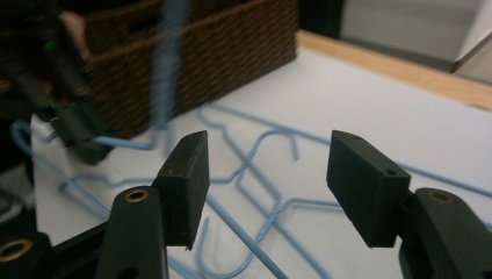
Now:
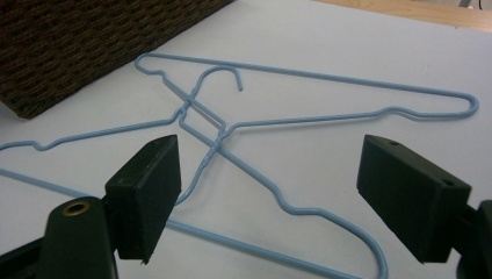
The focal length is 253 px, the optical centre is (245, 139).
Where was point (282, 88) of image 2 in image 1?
hidden
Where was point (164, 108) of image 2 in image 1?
[222, 165]
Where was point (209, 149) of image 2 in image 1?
[265, 222]
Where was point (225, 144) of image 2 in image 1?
[280, 218]
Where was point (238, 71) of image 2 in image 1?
[295, 138]
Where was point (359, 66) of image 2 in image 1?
[417, 155]
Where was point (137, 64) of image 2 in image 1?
[200, 112]
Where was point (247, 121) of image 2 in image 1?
[302, 196]
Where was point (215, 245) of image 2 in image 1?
out of view
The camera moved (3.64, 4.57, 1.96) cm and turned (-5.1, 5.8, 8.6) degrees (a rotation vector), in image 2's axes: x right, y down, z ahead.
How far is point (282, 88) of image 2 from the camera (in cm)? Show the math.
Match in image 1: hidden, so can't triangulate
Estimated depth: about 27.5 cm
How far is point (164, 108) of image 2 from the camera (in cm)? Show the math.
Match in image 1: (222, 165)
Lens distortion: small
Without the rotation = (222, 165) rotated by (5.1, -5.8, -8.6) degrees = (199, 148)
Disparity in y = 148 - 108 = 40 px
Pixels from centre = 148 - 139 = 9 px
Depth = (focal length * move down - pixels from centre * move ahead) / disparity = (253 * 4.57 - 9 * 1.96) / 40 = (1156.21 - 17.64) / 40 = 1138.57 / 40 = 28.5 cm
